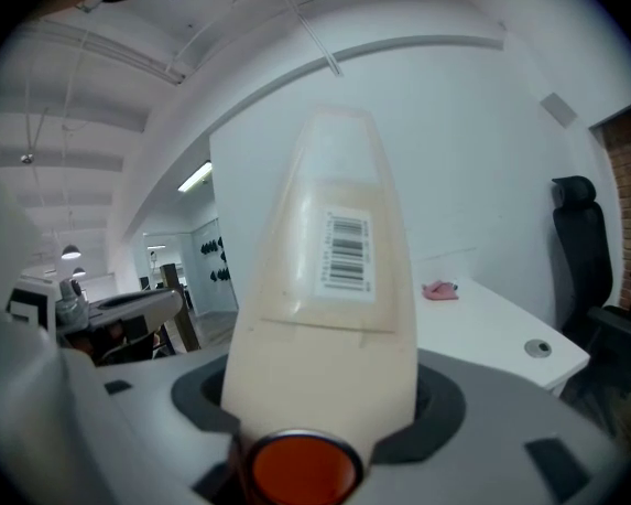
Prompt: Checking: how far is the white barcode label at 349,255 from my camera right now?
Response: The camera is 0.079 m from the white barcode label at 349,255.

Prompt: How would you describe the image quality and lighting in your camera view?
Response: Brightly lit, wide-angle, slightly soft

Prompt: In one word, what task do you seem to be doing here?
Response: Scanning

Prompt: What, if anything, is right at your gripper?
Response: A cream, translucent item with a barcode

